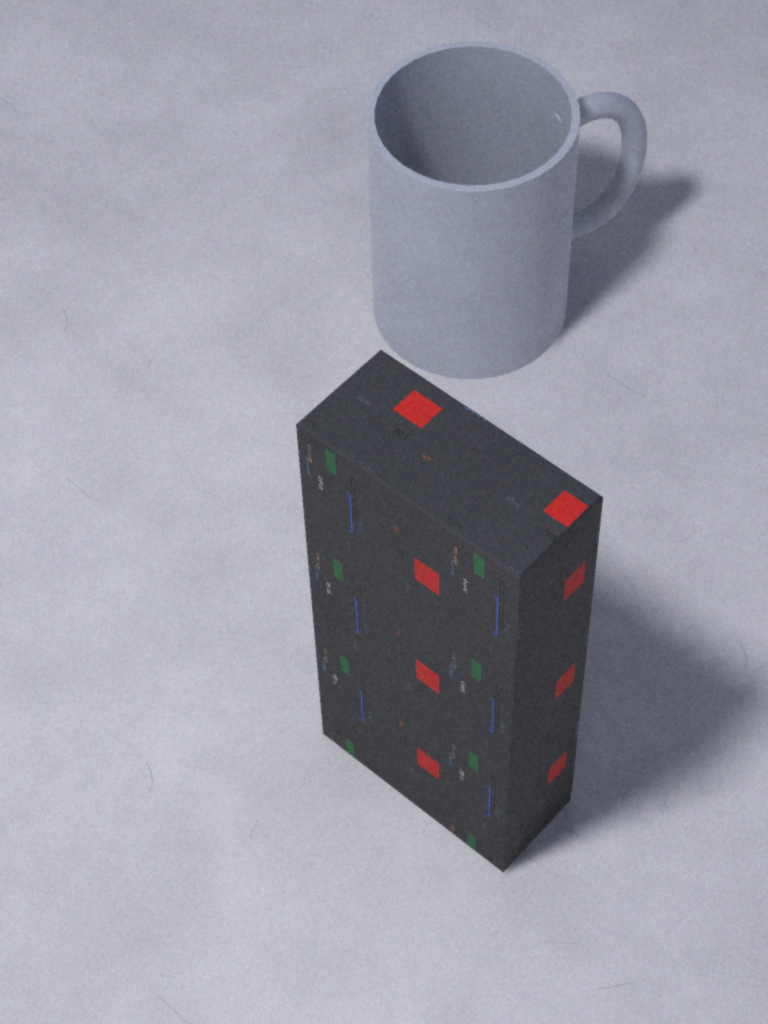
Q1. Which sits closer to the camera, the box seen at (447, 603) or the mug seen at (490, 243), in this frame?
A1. the box

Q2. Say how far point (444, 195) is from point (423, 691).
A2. 192 mm

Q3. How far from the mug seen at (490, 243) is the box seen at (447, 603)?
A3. 206 mm

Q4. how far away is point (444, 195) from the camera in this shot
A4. 750 mm

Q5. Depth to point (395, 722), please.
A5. 687 mm

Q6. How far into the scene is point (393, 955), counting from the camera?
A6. 691 mm

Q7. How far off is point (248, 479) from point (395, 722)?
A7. 152 mm

